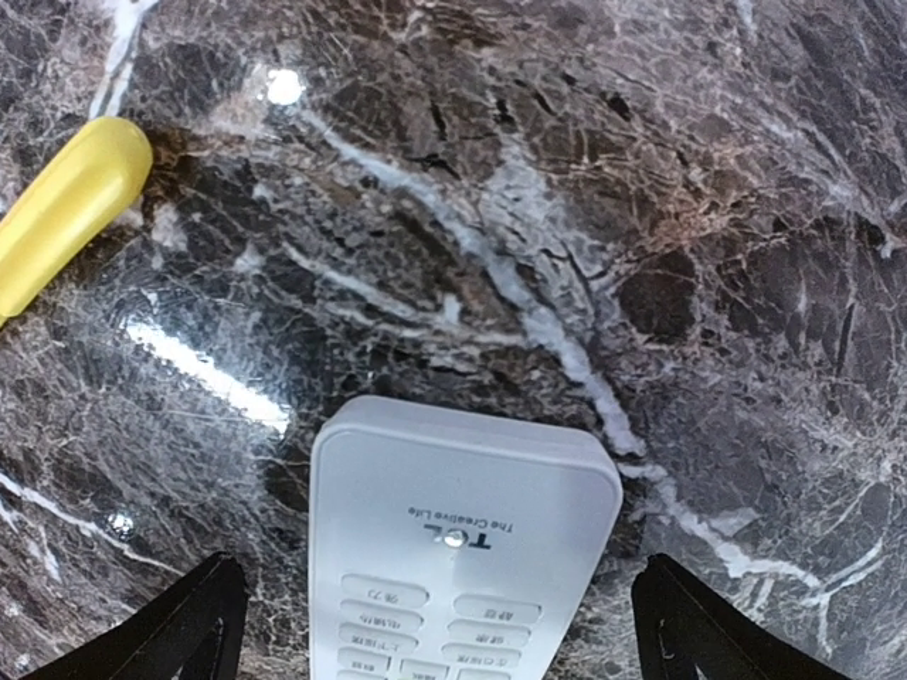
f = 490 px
Listing them left to right as the camera sees them, which should I name first, the white remote control or the yellow handle?
Options: the yellow handle | the white remote control
the yellow handle
Tearing strips off a print of this image starting at its bottom, which of the yellow handle or the white remote control is torn away first?
Options: the white remote control | the yellow handle
the white remote control
From the camera's view, would pushing the white remote control on its left side make it slide toward the yellow handle?
Options: no | yes
no
